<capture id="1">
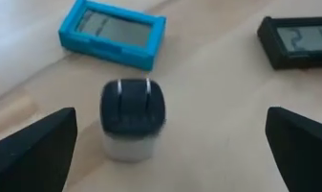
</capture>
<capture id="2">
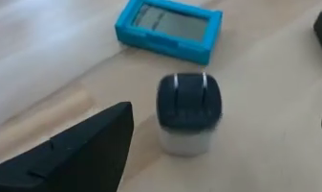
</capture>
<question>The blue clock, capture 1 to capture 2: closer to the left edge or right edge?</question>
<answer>Right edge</answer>
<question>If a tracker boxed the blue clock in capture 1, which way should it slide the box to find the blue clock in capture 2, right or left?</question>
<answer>Right</answer>
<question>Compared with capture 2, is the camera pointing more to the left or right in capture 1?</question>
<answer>Right</answer>
